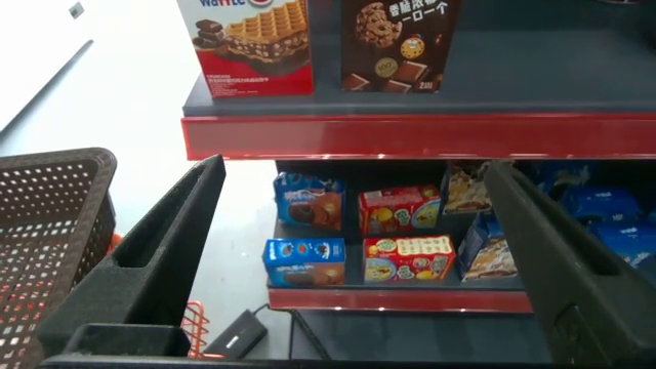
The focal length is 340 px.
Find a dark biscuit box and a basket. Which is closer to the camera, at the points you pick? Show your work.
Dark biscuit box: at (397, 31), depth ≈ 24.3 cm
Basket: at (57, 223), depth ≈ 36.6 cm
Depths: 24.3 < 36.6
Answer: dark biscuit box
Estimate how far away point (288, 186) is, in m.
0.610
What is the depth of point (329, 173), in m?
0.646
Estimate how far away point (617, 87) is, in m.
0.291
